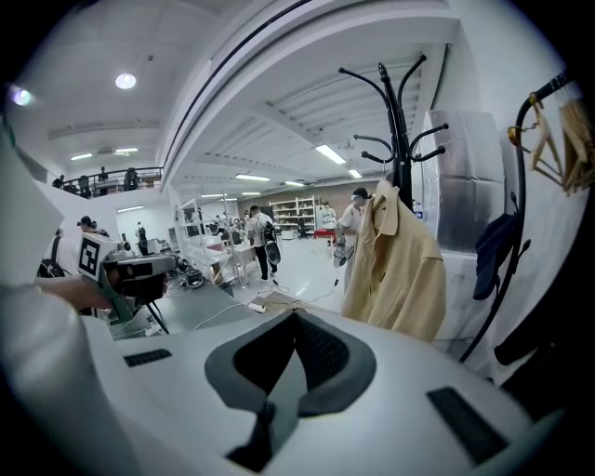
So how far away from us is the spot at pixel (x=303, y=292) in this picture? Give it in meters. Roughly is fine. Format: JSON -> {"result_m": 2.5}
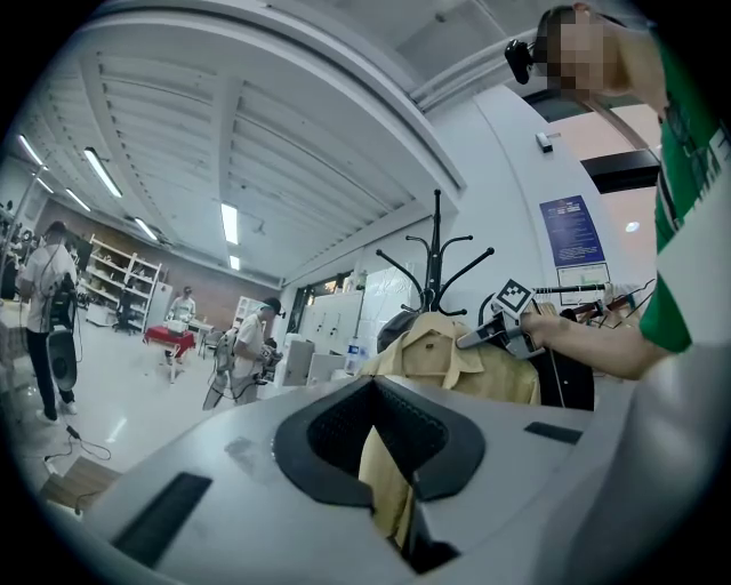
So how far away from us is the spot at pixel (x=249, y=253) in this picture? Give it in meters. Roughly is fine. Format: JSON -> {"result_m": 3.8}
